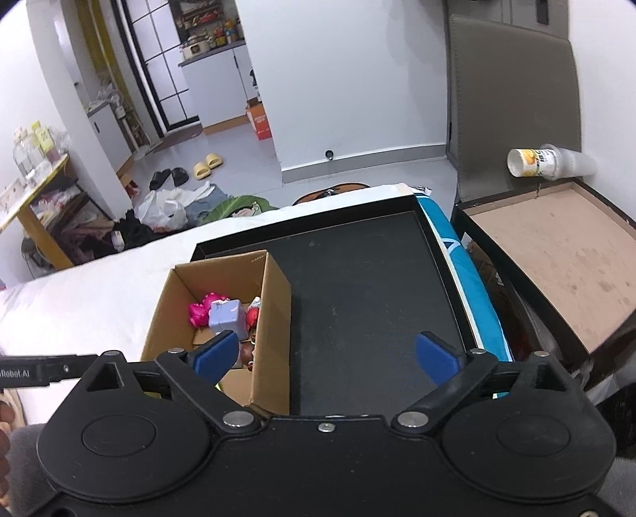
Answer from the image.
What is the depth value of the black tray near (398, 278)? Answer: 0.42 m
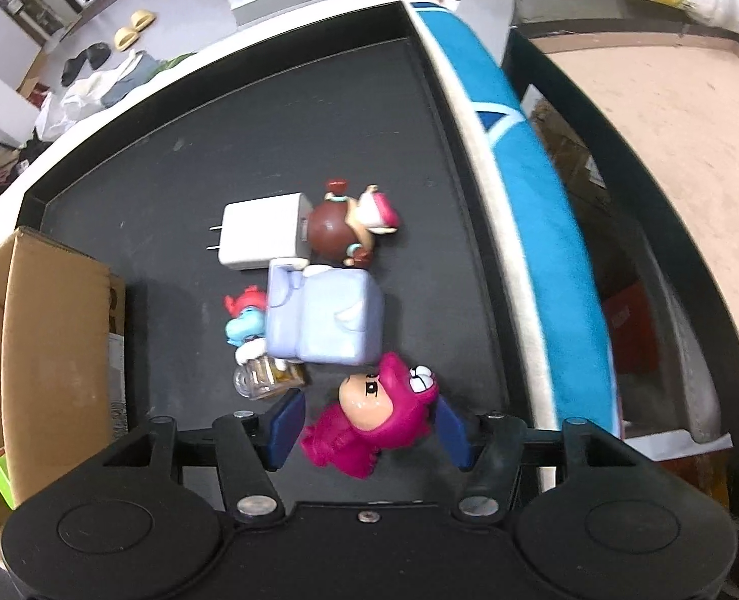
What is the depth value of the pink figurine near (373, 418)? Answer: 0.13 m
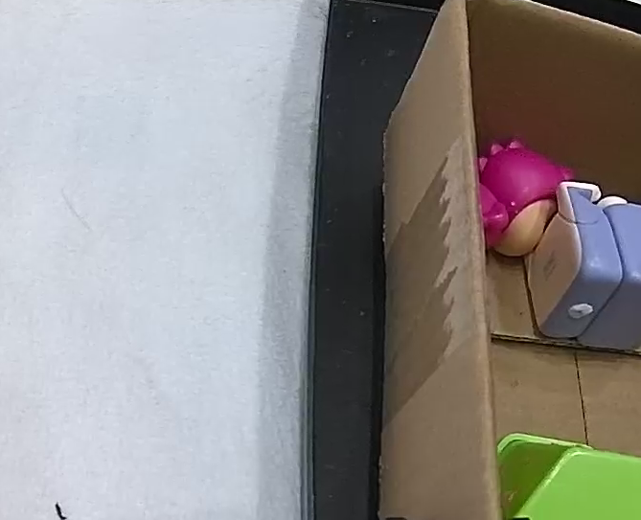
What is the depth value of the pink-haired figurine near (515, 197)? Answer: 0.25 m
